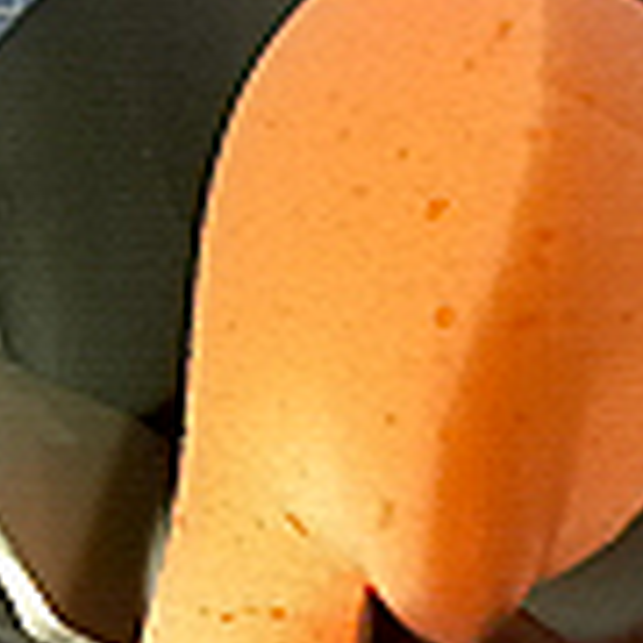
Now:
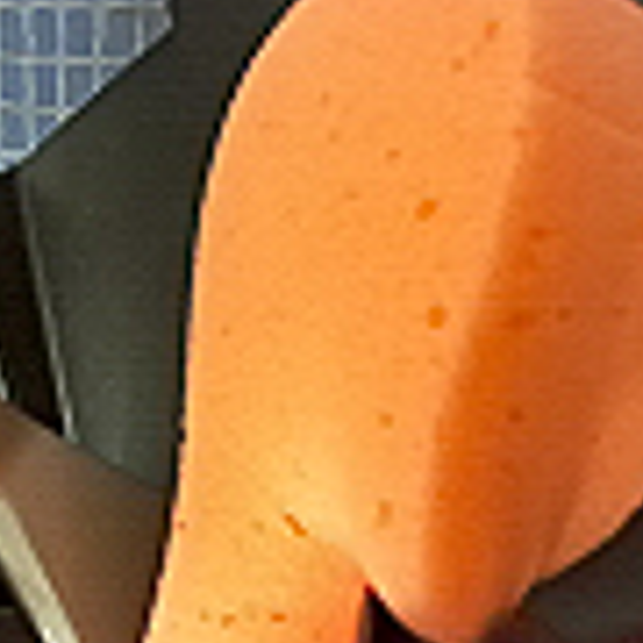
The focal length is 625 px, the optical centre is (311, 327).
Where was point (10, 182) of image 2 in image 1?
out of view
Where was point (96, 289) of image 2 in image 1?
[19, 227]
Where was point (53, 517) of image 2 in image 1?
out of view
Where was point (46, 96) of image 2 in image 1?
out of view
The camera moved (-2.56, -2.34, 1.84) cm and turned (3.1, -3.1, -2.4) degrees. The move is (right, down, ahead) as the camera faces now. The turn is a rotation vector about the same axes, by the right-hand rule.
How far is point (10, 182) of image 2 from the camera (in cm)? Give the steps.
In image 1: out of view, so can't triangulate
Estimated depth ≈ 40.3 cm
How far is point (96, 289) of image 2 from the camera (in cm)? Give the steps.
In image 1: (19, 227)
Lens distortion: small
Corrected for the turn = (19, 227) rotated by (-3.1, 3.1, 2.4) degrees = (65, 252)
Parallax in y = 252 - 289 = -37 px
Pixels from centre = 252 - 327 = -75 px
Depth = (focal length · move down - pixels from centre · move ahead) / parallax = (625 · (-2.34) - (-75) · 1.84) / (-37) = (-1462.5 - (-138)) / (-37) = -1324.5 / (-37) = 35.8 cm
